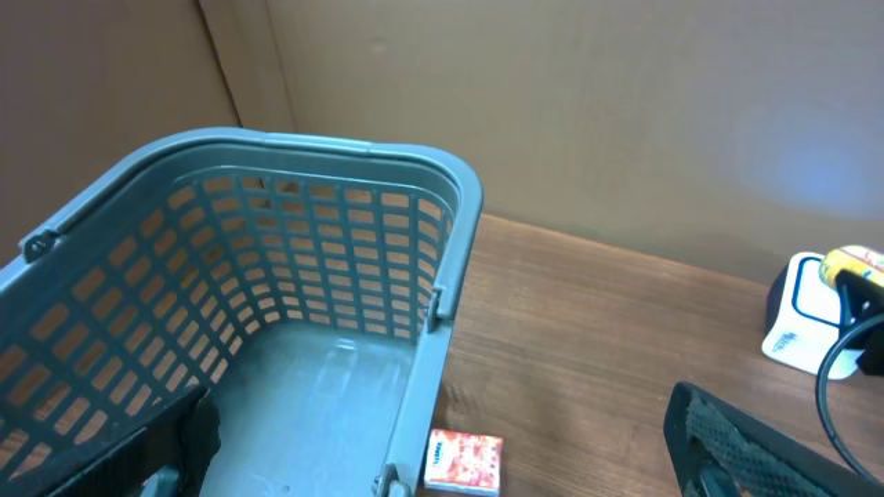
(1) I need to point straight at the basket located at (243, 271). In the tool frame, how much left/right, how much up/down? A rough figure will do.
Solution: left: 22 cm and down: 16 cm
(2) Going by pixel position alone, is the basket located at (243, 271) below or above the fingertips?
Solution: above
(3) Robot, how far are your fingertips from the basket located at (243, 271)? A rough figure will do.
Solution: 45 cm
